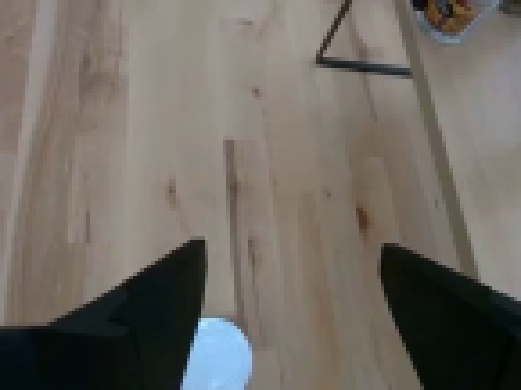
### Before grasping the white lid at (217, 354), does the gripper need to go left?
Yes

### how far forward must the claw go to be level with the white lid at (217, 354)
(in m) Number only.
0.049

